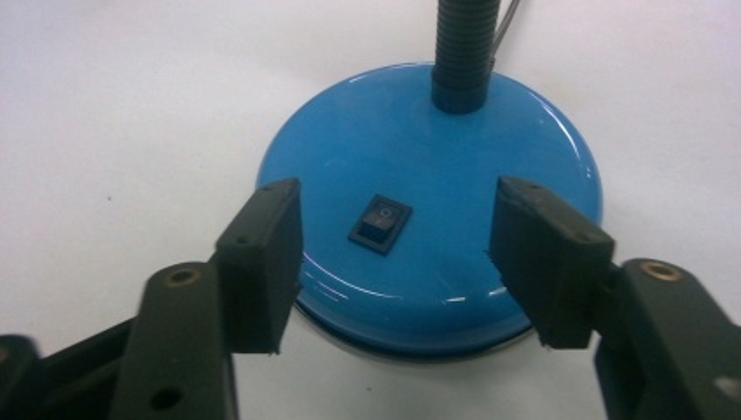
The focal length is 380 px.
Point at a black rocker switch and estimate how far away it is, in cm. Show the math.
Location: (376, 230)
Opposite edges: (367, 246), (393, 200)
Apparent size = √((393 − 367)² + (246 − 200)²) = 53 px
Physical size ≈ 2.0 cm
Distance from the camera = focal length × physical size / apparent size = 380 × 2.0 / 53 = 14.3 cm
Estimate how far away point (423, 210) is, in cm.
13.7
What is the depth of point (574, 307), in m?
0.074
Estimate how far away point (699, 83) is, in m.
0.195
